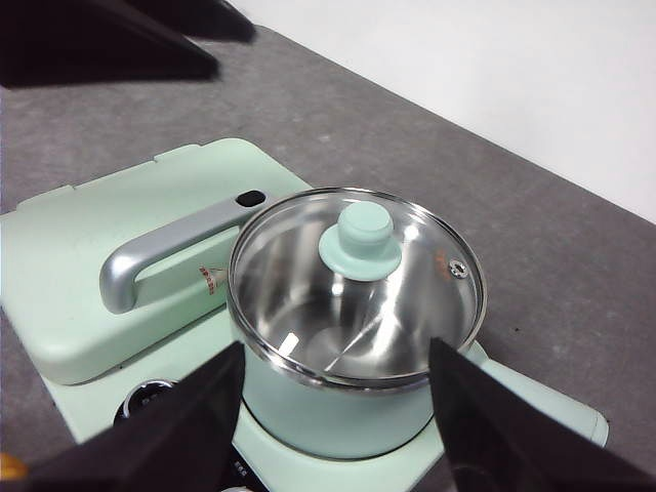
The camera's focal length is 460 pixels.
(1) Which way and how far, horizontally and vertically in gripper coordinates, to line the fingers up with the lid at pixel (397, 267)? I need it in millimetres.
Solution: 35 mm right / 38 mm down
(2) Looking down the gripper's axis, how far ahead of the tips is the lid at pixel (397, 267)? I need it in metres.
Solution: approx. 0.143 m
